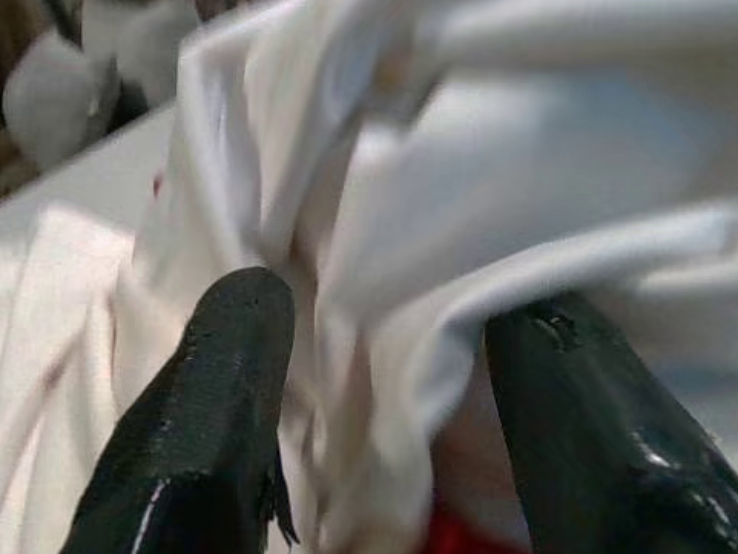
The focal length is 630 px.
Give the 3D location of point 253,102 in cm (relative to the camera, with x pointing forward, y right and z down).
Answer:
(11.5, -2.2, -3.3)

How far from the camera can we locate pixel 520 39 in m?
0.080

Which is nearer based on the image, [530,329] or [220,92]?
[530,329]

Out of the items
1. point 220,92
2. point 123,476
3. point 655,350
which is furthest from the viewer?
point 220,92

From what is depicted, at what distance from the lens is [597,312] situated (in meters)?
0.079

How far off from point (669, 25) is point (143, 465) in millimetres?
76

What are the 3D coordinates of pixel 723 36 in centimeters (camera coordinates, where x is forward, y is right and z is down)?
(7.3, 4.1, -2.8)

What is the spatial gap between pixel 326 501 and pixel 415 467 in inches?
1.05

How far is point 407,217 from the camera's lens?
0.089 m

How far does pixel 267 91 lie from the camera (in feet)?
0.362

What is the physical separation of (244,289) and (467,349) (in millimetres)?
32

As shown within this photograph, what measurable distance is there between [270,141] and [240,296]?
35 millimetres

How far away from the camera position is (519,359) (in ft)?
0.254

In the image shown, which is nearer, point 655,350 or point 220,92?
point 655,350

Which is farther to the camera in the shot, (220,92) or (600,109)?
(220,92)

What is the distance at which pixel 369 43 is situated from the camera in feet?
0.291

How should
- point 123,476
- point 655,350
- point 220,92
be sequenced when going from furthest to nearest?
point 220,92, point 655,350, point 123,476

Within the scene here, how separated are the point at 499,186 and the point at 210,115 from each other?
64 millimetres

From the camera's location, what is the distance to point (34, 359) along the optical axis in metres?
0.219

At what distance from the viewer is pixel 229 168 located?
0.391 ft

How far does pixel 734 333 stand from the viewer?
8.3cm

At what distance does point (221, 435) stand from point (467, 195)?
0.148ft

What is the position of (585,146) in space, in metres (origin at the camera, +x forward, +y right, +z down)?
(0.083, 0.028, -0.017)
